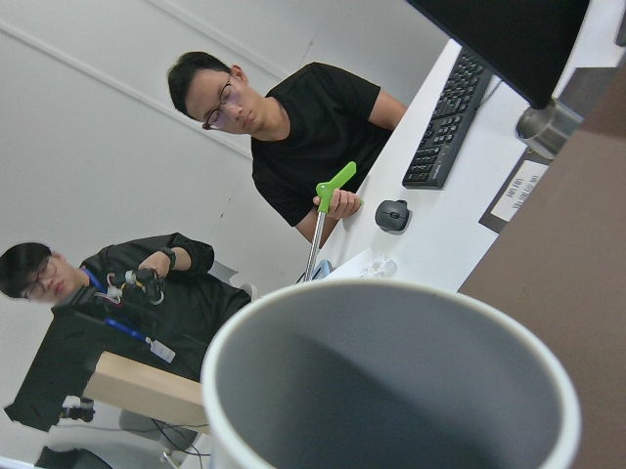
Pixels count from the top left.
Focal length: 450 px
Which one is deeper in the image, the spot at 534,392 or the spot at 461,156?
Farther: the spot at 461,156
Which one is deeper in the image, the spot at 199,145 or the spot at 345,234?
Farther: the spot at 199,145
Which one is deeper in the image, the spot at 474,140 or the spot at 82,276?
Farther: the spot at 82,276
